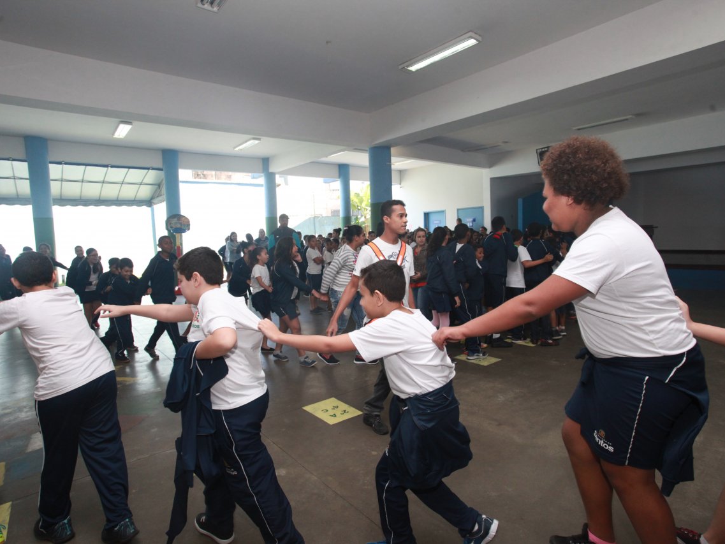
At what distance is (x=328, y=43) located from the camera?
607 cm

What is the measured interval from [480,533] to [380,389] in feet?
5.44

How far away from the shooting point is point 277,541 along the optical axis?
195 centimetres

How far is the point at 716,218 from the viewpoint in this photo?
12749 mm

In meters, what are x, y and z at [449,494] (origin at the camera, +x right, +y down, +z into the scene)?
(0.41, 1.04, 1.93)

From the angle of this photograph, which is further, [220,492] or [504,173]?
[504,173]

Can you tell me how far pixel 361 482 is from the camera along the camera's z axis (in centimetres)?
280

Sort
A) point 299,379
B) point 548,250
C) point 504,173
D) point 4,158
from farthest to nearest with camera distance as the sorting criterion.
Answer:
1. point 504,173
2. point 4,158
3. point 548,250
4. point 299,379

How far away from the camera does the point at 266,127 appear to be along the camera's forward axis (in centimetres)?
835

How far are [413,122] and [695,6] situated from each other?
481 centimetres

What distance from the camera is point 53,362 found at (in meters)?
2.20

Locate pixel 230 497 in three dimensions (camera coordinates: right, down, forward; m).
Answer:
(-0.71, 1.21, 2.22)

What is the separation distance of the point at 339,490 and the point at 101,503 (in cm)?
153

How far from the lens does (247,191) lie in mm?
18930

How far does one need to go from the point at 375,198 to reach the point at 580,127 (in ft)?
21.1

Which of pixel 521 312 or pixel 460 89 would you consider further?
pixel 460 89

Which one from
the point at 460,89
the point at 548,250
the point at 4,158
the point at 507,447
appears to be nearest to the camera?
the point at 507,447

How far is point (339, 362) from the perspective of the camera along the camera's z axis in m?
5.54

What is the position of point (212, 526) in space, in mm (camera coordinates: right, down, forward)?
(-819, 1385, 2256)

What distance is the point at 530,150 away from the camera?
14232mm

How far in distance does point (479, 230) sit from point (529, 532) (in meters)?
15.4

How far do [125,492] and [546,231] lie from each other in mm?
7467

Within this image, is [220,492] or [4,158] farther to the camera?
[4,158]
